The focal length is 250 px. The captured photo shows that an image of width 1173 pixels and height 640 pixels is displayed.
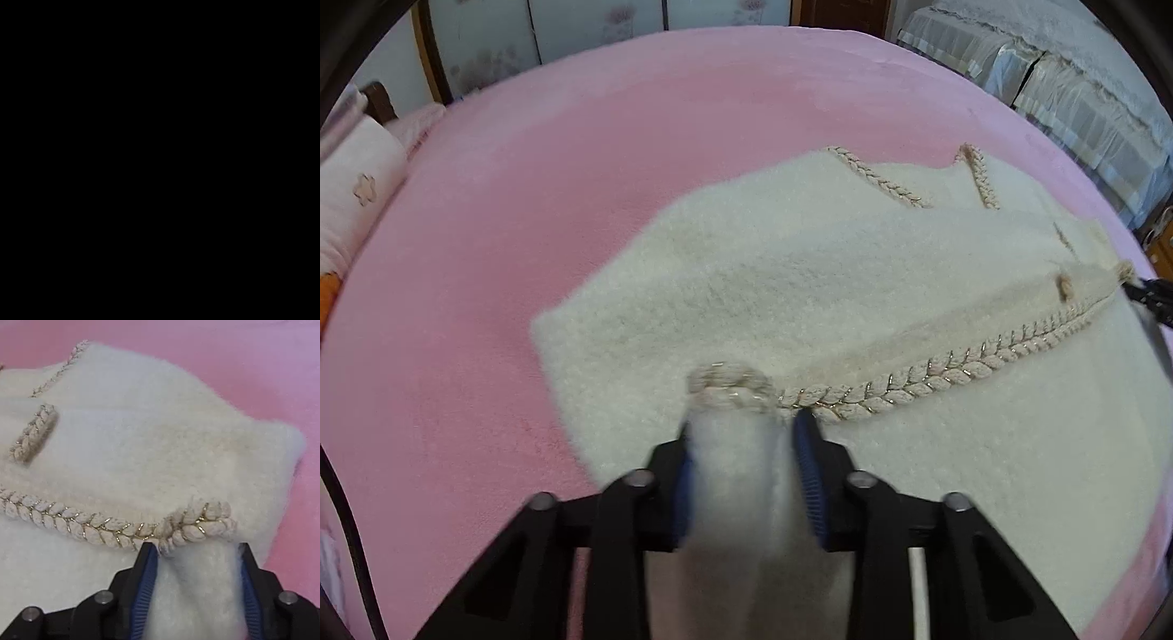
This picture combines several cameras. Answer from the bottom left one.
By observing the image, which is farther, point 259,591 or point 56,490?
point 56,490

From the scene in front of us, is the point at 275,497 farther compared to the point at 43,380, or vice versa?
the point at 43,380

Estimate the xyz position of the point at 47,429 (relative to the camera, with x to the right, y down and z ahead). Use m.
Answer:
(-0.095, -0.041, 0.193)

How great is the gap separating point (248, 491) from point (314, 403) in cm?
14.2

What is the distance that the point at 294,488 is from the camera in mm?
148

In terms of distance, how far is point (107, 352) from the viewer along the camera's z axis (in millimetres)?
248

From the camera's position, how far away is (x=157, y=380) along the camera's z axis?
0.703 feet

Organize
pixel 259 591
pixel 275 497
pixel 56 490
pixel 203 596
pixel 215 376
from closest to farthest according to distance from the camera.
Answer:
pixel 259 591 → pixel 203 596 → pixel 275 497 → pixel 56 490 → pixel 215 376

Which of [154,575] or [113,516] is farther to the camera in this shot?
[113,516]

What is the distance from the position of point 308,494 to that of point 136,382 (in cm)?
16.9

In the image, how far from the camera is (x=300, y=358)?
0.25m

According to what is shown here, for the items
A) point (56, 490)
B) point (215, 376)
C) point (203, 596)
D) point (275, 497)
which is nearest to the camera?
point (203, 596)

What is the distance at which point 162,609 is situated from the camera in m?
0.10

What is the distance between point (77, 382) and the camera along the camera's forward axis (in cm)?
23.1

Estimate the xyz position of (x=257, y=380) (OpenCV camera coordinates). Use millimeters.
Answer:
(94, -100, 224)

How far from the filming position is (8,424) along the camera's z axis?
0.630ft

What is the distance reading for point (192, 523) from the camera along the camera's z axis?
10.9 cm

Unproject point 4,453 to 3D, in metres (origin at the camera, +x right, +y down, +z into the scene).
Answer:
(-0.122, -0.021, 0.170)

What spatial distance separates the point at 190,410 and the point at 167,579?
12.9cm

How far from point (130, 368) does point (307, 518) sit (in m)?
0.20

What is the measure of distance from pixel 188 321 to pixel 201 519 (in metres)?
0.35

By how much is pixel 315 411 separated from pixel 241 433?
0.10 meters

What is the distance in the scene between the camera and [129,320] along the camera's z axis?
14.39 inches
